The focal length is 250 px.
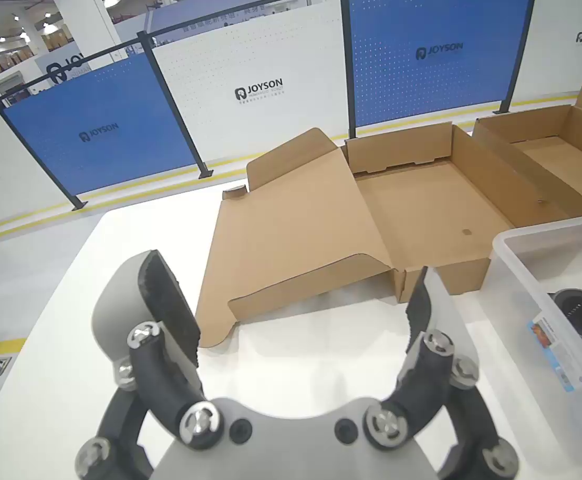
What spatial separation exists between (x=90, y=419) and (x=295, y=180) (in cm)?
45.7

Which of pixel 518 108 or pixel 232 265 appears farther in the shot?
pixel 518 108

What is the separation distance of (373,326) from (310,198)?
22.3 centimetres

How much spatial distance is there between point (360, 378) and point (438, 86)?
274.6cm

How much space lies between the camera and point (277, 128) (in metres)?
2.389

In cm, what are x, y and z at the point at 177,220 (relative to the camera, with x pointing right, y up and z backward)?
(-24.3, 4.2, -53.7)

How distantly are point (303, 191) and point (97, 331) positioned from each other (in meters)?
0.386

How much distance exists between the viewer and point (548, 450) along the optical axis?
0.175m

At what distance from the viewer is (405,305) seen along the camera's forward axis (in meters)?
0.302

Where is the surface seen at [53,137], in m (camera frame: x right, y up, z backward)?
(-2.197, 0.950, -2.249)

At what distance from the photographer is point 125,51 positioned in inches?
77.27

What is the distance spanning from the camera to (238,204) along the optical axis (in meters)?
0.519

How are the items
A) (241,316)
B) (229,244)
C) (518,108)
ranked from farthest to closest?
(518,108), (229,244), (241,316)

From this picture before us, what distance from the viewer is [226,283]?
367mm

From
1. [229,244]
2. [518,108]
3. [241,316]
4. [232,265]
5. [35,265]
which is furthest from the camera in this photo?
[518,108]

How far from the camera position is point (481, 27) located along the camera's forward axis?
1865 millimetres

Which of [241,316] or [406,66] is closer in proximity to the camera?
[241,316]

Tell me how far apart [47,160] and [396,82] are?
336.9 cm

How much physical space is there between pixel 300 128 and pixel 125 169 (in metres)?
1.814

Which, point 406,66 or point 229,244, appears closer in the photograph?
point 229,244

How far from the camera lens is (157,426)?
0.257 m

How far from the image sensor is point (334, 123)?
2386mm

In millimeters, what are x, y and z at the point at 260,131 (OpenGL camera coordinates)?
(-286, 1020, -2392)
